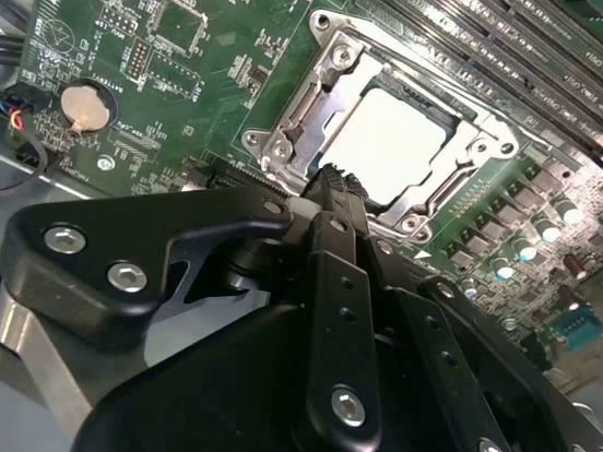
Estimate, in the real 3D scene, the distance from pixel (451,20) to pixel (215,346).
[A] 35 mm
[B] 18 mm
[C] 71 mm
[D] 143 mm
D
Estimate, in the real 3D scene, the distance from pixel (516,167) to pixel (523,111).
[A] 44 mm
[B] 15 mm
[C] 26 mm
C
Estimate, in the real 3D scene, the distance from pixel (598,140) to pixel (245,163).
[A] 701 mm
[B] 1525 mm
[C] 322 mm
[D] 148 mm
D
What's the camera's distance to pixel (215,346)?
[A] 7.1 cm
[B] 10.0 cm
A
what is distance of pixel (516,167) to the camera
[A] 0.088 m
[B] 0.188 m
B
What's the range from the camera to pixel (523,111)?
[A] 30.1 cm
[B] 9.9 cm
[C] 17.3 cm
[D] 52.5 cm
C
